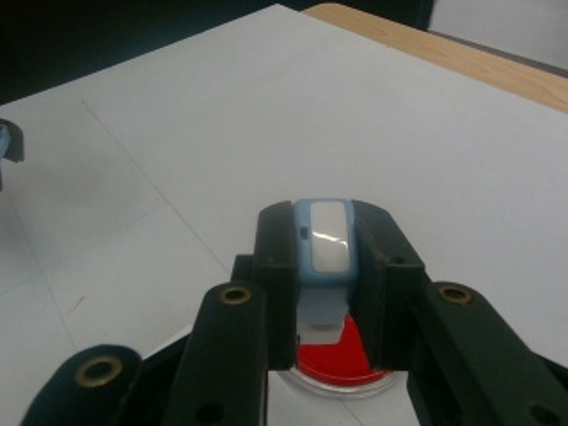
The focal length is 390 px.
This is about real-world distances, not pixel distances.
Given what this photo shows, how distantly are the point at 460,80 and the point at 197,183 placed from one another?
0.265 m

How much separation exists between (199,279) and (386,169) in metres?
0.156

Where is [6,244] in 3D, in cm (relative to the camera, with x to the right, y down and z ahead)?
(-19.3, 2.2, 26.7)

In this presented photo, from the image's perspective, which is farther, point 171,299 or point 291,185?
point 291,185

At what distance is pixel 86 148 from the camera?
0.336m

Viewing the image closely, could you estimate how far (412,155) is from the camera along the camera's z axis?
0.971ft

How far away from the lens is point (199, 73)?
1.348 ft

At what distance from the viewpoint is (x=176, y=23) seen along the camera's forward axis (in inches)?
36.43

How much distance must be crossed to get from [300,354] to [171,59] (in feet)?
1.228

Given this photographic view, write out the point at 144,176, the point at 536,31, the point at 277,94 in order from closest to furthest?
the point at 144,176 → the point at 277,94 → the point at 536,31

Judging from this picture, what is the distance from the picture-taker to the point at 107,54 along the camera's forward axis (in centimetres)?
91.7

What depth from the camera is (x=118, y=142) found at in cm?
33.8

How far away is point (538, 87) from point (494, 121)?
0.368 ft

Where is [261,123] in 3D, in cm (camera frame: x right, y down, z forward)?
(-1.9, -7.9, 34.0)

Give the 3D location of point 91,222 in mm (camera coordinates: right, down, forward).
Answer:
(-137, 7, 275)

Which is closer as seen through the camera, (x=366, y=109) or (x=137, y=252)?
(x=137, y=252)

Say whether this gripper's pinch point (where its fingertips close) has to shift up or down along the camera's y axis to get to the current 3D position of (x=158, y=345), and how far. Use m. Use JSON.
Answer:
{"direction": "down", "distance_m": 0.065}

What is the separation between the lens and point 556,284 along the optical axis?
0.212 metres

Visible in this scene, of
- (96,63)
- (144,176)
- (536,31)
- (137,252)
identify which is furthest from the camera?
(536,31)

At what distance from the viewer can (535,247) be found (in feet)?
0.753

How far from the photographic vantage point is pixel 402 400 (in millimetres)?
179

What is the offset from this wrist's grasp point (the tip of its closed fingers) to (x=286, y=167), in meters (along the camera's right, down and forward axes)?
(-0.008, -0.041, 0.186)

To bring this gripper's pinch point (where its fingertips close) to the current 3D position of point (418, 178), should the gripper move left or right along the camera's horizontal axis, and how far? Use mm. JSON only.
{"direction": "right", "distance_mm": 87}

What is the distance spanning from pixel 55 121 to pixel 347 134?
0.276m

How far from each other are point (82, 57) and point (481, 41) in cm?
138.9

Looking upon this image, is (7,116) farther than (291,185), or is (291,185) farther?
(7,116)

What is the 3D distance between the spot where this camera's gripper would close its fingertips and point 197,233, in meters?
0.163
